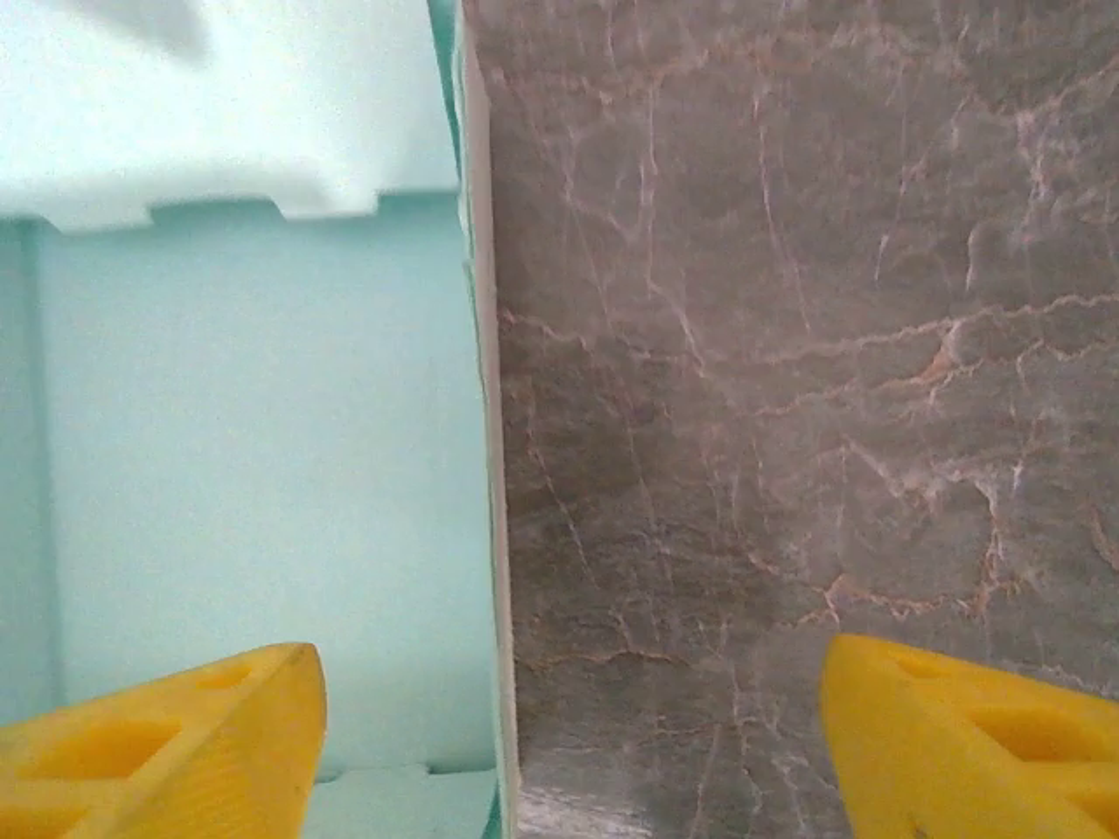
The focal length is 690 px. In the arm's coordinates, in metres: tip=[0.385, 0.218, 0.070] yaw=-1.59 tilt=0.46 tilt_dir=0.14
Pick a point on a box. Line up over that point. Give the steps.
Box: at (250, 423)
Where the gripper would land: (587, 580)
Offset right in the image ≈ -0.072 m
Offset up in the image ≈ 0.034 m
Image right, in the arm's axes = (cos(yaw), sin(yaw)) = (cos(-1.59), sin(-1.59)) = (-0.019, -1.000)
Image up, in the arm's axes = (-sin(yaw), cos(yaw)) = (1.000, -0.019)
Move = offset right × image right + offset up × image up = -0.072 × (-0.019, -1.000) + 0.034 × (1.000, -0.019) = (0.035, 0.071) m
New position = tip + move = (0.385, 0.218) + (0.035, 0.071) = (0.420, 0.289) m
Length of the move = √(0.035² + 0.071²) = 0.079 m
Lined up to begin with (within 0.02 m)? 0.079 ≥ 0.02, so no
